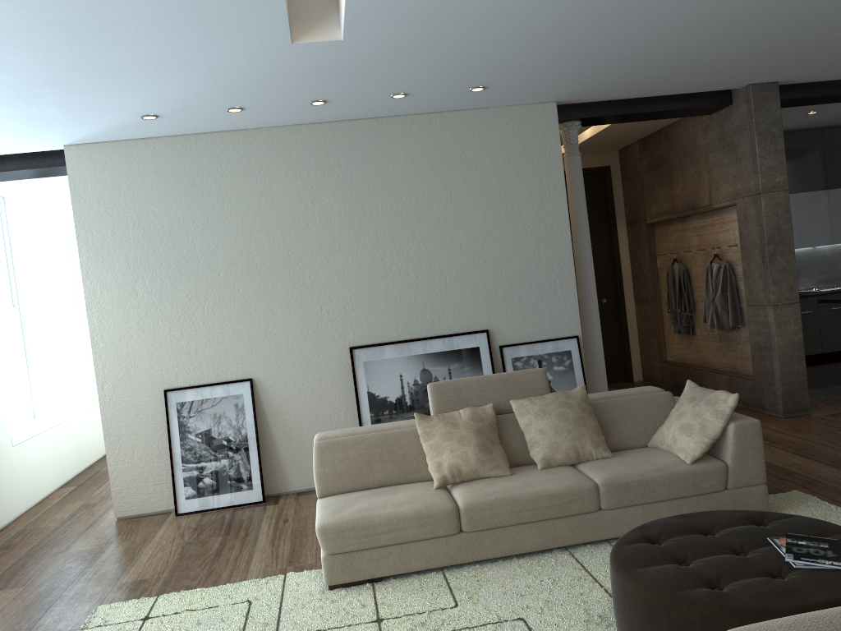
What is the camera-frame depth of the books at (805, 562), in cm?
282.2
